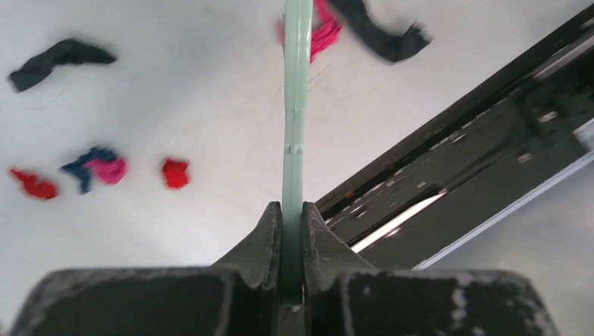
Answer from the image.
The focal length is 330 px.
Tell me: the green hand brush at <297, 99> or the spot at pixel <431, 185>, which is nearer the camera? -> The green hand brush at <297, 99>
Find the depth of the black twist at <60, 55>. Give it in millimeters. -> 392 millimeters
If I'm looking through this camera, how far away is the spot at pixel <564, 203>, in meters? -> 0.404 meters
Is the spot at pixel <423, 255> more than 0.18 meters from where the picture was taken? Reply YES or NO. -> YES
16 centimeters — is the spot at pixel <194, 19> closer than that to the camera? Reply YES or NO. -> NO
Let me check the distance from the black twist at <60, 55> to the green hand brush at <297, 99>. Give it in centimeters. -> 39.3 centimeters
